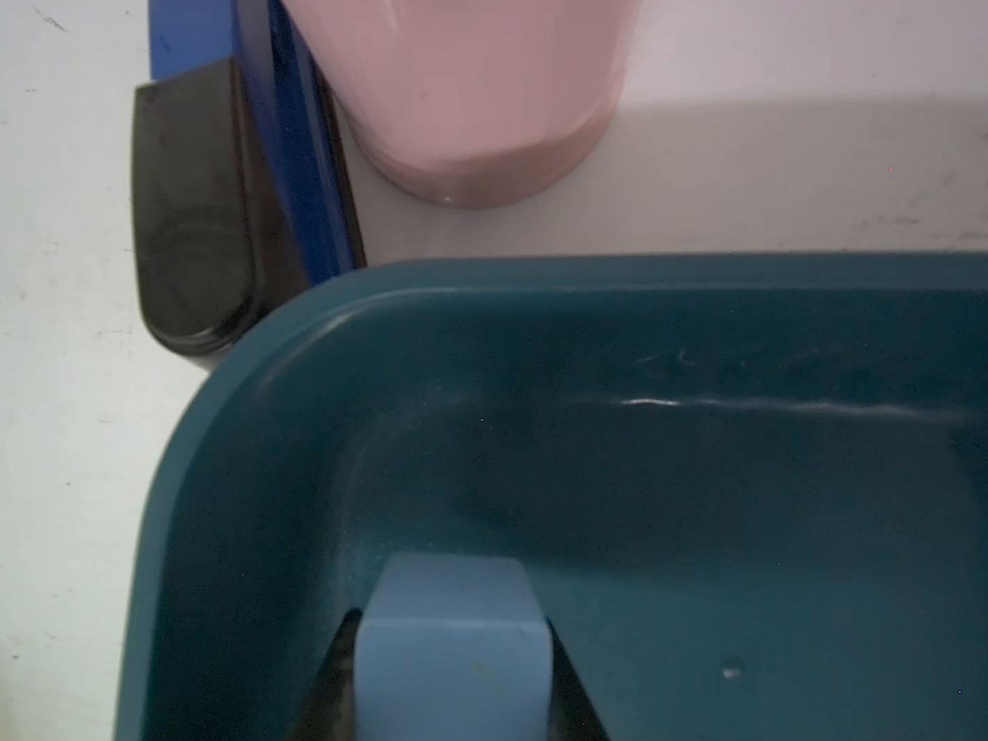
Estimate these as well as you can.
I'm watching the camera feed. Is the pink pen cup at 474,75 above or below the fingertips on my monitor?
above
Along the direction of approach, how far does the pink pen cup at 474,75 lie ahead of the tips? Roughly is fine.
5 cm
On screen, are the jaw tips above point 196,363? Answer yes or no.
no
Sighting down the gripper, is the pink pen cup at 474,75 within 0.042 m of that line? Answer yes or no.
no
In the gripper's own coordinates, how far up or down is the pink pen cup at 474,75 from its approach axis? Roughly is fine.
10 cm up
